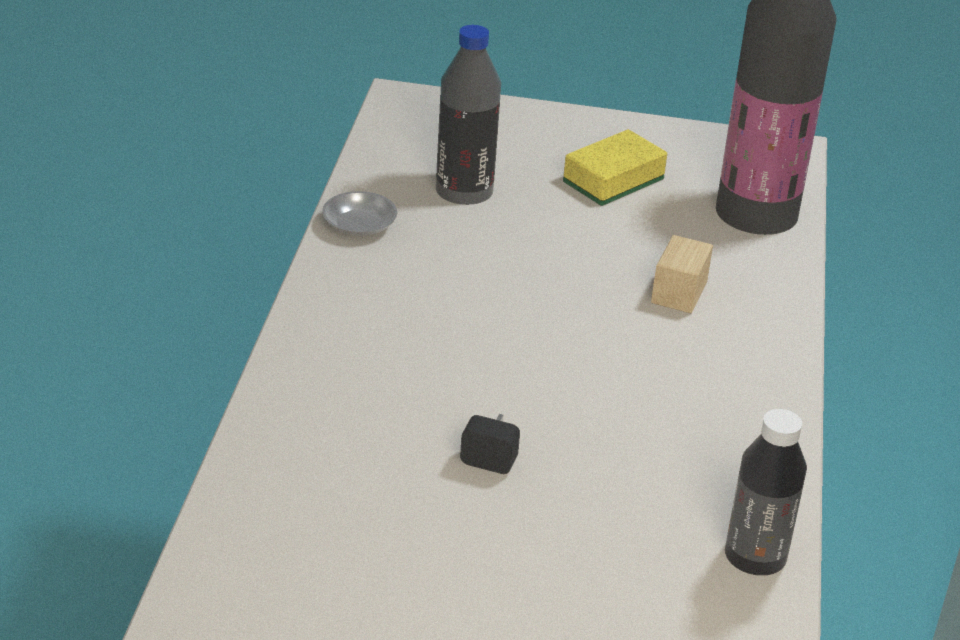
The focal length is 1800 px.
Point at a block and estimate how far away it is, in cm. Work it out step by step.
Position in the image: (681, 274)
Opposite edges: (673, 308), (690, 239)
Span in the image = √((690 − 673)² + (308 − 239)²) = 71 px
Actual span ≈ 7.2 cm
Distance = focal length × actual span ÷ span in the image = 1800 × 7.2 ÷ 71 = 182.5 cm
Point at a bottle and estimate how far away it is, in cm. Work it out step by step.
Position in the image: (767, 496)
Opposite edges: (736, 485), (800, 498)
Span in the image = √((800 − 736)² + (498 − 485)²) = 65 px
Actual span ≈ 5.1 cm
Distance = focal length × actual span ÷ span in the image = 1800 × 5.1 ÷ 65 = 141.2 cm
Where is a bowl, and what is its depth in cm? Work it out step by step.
Position in the image: (359, 213)
Opposite edges: (323, 213), (396, 213)
Span in the image = 396 − 323 = 73 px
Actual span ≈ 7.5 cm
Distance = focal length × actual span ÷ span in the image = 1800 × 7.5 ÷ 73 = 184.9 cm
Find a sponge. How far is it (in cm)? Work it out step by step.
Position in the image: (614, 167)
Opposite edges: (570, 185), (660, 148)
Span in the image = √((660 − 570)² + (185 − 148)²) = 97 px
Actual span ≈ 10.6 cm
Distance = focal length × actual span ÷ span in the image = 1800 × 10.6 ÷ 97 = 196.7 cm
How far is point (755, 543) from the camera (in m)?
1.441
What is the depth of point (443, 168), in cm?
187.3
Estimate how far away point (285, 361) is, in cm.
165.2
